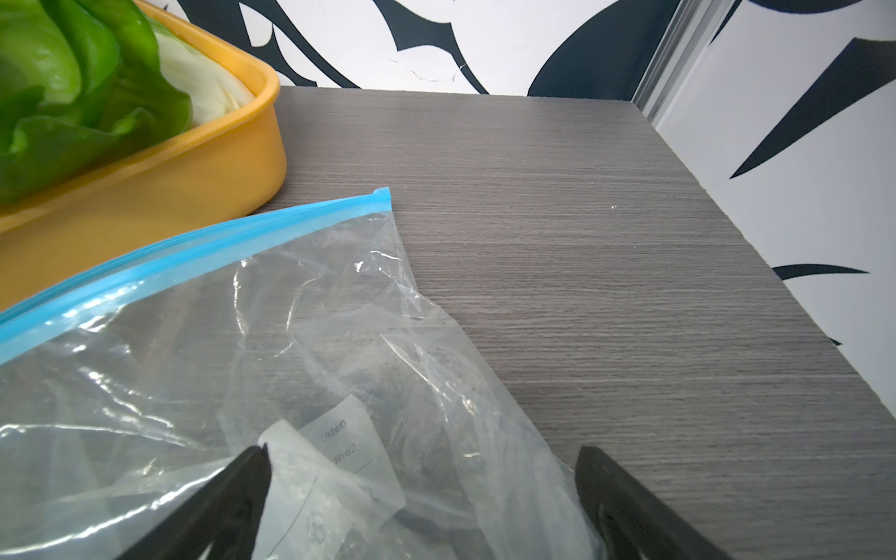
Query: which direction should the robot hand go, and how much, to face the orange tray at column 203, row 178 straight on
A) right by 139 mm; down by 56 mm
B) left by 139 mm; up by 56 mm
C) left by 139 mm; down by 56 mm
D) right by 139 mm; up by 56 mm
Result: B
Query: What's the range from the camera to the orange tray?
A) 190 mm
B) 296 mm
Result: A
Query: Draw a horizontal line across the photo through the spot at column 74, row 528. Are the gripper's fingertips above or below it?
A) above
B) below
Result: A
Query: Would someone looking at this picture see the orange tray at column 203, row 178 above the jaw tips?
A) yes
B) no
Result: A
